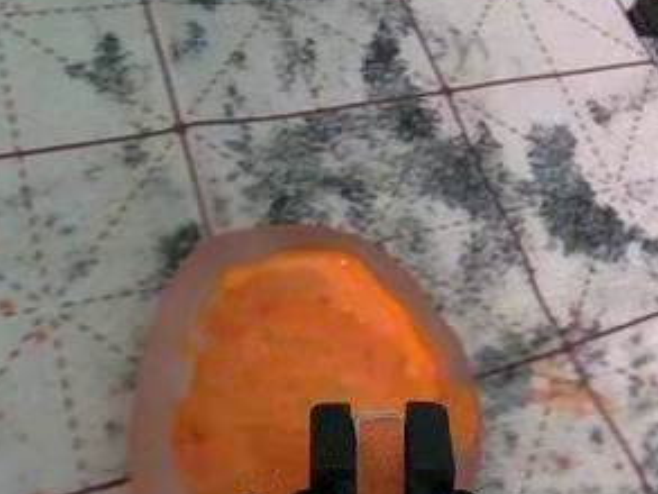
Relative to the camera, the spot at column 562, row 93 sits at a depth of 0.33 meters.
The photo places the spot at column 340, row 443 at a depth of 0.15 meters.
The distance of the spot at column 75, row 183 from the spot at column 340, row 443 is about 0.14 meters.
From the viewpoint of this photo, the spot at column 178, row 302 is 0.24 meters away.
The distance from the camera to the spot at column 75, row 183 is 0.26 meters.
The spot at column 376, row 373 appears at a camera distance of 0.24 meters.
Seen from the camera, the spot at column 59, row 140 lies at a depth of 0.27 meters.
